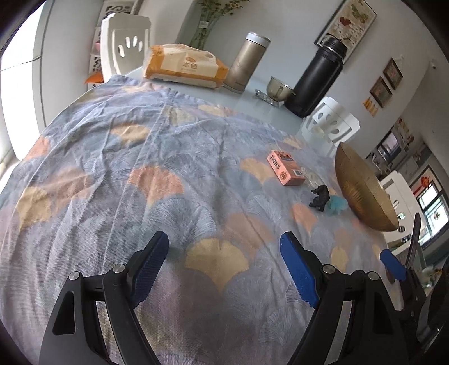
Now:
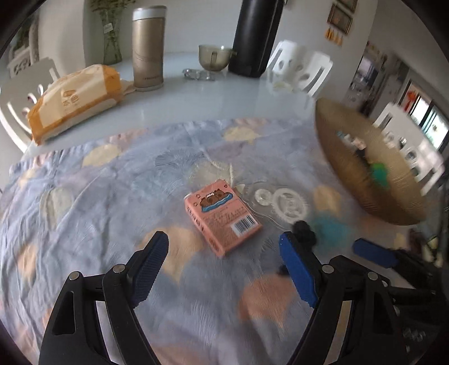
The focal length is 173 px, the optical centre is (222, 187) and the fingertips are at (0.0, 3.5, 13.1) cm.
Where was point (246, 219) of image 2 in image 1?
[299, 171]
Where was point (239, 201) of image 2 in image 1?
[296, 164]
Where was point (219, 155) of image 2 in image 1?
[282, 146]
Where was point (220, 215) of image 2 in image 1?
[288, 163]
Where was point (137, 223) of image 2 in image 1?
[241, 152]
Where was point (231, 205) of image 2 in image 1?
[293, 163]
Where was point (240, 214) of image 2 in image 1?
[297, 168]
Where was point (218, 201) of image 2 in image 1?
[287, 159]
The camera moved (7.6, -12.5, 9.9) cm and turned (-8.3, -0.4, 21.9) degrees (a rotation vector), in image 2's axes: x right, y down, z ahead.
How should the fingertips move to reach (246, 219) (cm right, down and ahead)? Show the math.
In image 1: (299, 171)
Lens distortion: small
Corrected for the turn = (299, 171) rotated by (8.3, 0.4, -21.9) degrees = (286, 116)
Shift in y = 116 - 219 = -103 px
Pixels from centre = 116 - 187 = -71 px
Depth = (focal length * move down - pixels from centre * move ahead) / shift = (173 * (-12.5) - (-71) * 9.9) / (-103) = (-2162.5 - (-702.9)) / (-103) = -1459.6 / (-103) = 14.2 cm
Right of the camera = (x - centre x) * depth / focal length = (246 - 222) * 14.2 / 173 = 2.0 cm
Down from the camera = (y - centre y) * depth / focal length = (219 - 187) * 14.2 / 173 = 2.6 cm
From the fingertips = (right, down, depth) - fingertips = (2.0, 2.6, 14.2) - (0.0, 3.5, 13.1) = (2.0, -0.9, 1.1) cm
If I closed now, would that point be between the fingertips? maybe
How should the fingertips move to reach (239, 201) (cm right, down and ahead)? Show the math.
In image 1: (296, 164)
Lens distortion: too large to triangulate
Depth by eye: about 14.4 cm
Right of the camera = (x - centre x) * depth / focal length = (239 - 222) * 14.4 / 173 = 1.4 cm
Down from the camera = (y - centre y) * depth / focal length = (201 - 187) * 14.4 / 173 = 1.2 cm
From the fingertips = (right, down, depth) - fingertips = (1.4, 1.2, 14.4) - (0.0, 3.5, 13.1) = (1.4, -2.3, 1.3) cm
If I closed now, would that point be between the fingertips? no
